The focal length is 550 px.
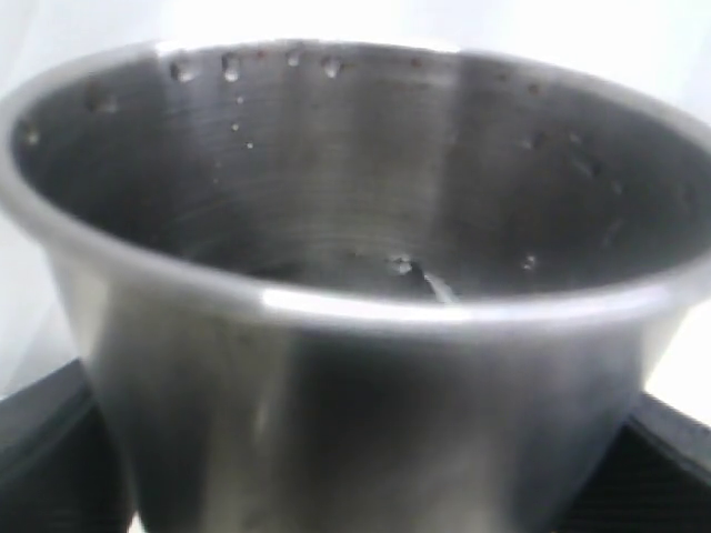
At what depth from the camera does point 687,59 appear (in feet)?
0.969

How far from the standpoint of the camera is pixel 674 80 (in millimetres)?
300

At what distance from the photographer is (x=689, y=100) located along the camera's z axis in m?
0.311

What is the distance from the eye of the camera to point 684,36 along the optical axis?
0.945ft
